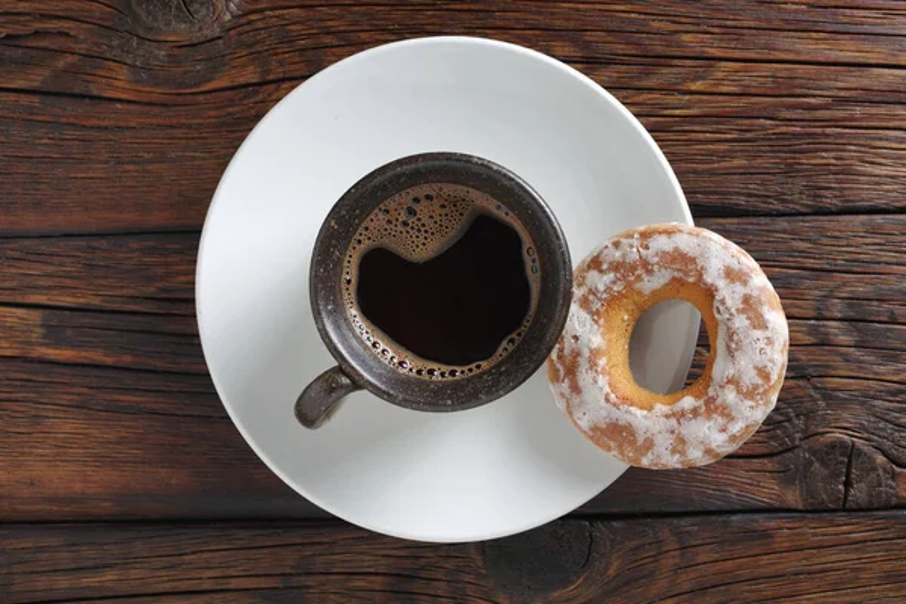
Would you mind estimating how wide the glazed donut is? In centimetres, please. Return JSON.
Answer:
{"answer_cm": 7.6}
Can you estimate how wide the white plate actually is? In centimetres, please. Return JSON.
Answer:
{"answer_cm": 15.8}
Check whether the width of the ceramic coffee cup is under 10cm. Return JSON.
Answer:
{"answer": true}
Tell me the distance from the viewpoint to the glazed donut. In centimetres, please. Return JSON.
Answer:
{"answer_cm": 42.5}
